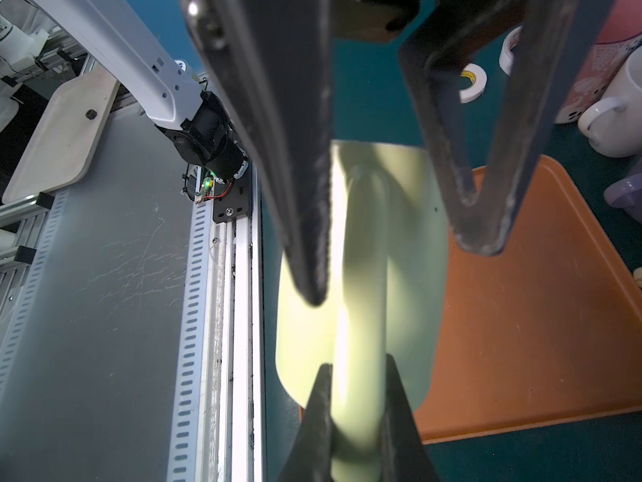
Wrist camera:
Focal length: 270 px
In this photo, does pixel 576,319 lie less than 10 centimetres from the point the shot was taken from? No
Determine whether pixel 244,355 is positioned farther from the camera than pixel 112,334. No
Ranking pixel 178,129 and pixel 611,380 by distance from the camera, which comes out farther? Pixel 178,129
I'd like the distance from the camera to pixel 29,257. In cm, please. 60.5 centimetres
